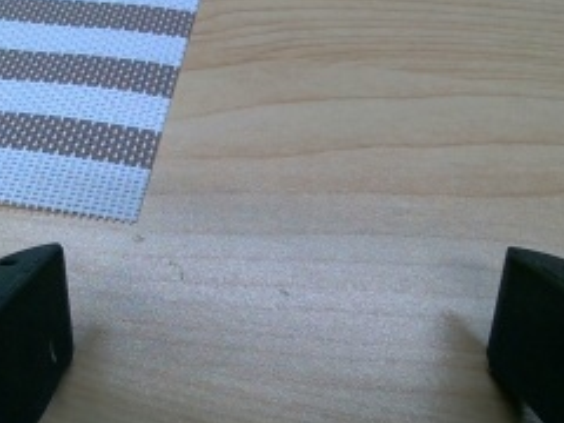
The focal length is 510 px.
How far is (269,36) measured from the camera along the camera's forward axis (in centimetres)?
14.6

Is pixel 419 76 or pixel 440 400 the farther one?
pixel 419 76

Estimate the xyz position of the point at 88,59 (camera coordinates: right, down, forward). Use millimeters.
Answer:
(-53, -41, 136)

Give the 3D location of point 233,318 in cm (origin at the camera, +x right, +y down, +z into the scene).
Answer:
(-1.0, 2.2, 10.2)

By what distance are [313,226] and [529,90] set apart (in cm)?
7.3

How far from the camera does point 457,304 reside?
10.8cm

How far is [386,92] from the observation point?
13.8 cm

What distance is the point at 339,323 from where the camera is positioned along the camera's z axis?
4.09 inches

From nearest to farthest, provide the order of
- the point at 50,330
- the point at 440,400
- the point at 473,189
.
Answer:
the point at 50,330 → the point at 440,400 → the point at 473,189

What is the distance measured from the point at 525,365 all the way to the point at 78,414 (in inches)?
3.03

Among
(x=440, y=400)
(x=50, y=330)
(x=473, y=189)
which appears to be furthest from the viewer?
(x=473, y=189)

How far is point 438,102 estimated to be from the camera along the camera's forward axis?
13.8 centimetres

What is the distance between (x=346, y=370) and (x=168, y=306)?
0.038 meters

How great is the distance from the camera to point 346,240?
0.114m

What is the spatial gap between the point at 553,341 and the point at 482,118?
0.074 meters

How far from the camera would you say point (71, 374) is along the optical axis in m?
0.093

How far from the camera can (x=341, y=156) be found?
0.414ft

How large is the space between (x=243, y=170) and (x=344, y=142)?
0.026 metres

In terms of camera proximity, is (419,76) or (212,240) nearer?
(212,240)

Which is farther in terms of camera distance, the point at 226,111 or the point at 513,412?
the point at 226,111

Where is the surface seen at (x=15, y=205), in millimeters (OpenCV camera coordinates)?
(-61, -1, 111)

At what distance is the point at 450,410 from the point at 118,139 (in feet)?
0.307

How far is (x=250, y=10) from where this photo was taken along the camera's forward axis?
0.497 ft
